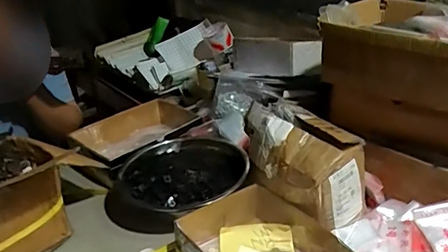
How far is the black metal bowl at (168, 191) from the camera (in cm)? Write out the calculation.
Endpoints: (111, 220), (230, 142)
Physical span ≈ 27.7 cm
Span in the image = sqrt((230 - 111)^2 + (220 - 142)^2) = 142 px
Focal length ≈ 450 px
Depth = focal length * physical span / span in the image = 450 * 27.7 / 142 = 87.8 cm
